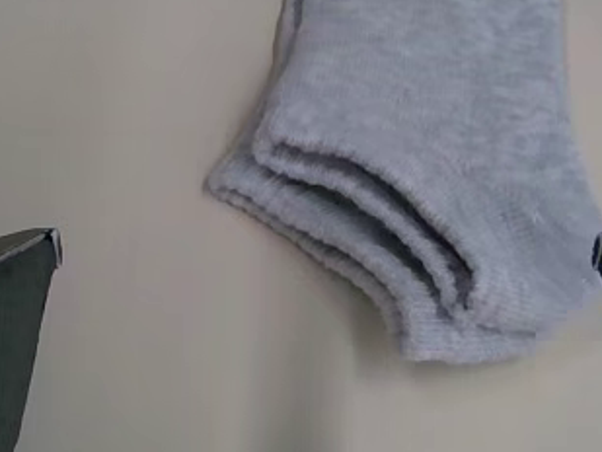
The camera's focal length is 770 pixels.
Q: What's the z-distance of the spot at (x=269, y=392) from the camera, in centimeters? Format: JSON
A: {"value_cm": 16.2}
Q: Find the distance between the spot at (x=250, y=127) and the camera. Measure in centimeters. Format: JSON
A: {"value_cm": 19.5}
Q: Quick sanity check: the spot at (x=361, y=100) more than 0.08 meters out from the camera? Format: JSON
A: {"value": true}
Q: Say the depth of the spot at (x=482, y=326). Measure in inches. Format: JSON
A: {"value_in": 6.5}
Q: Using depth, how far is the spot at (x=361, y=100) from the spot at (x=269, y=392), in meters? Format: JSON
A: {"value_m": 0.073}
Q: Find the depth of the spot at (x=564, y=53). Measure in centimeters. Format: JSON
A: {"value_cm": 23.0}
